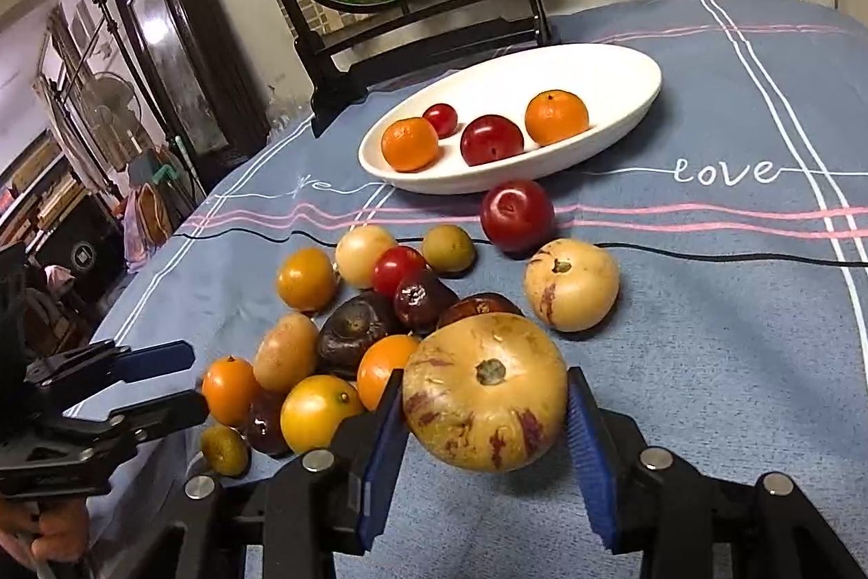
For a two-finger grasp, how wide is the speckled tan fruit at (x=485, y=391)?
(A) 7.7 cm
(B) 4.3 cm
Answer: B
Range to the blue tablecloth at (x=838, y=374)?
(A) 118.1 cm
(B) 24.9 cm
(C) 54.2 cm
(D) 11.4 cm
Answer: D
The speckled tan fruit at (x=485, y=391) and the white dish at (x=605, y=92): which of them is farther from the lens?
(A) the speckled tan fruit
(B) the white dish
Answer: B
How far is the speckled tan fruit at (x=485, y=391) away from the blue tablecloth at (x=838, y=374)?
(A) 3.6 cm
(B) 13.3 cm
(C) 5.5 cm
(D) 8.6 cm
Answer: B
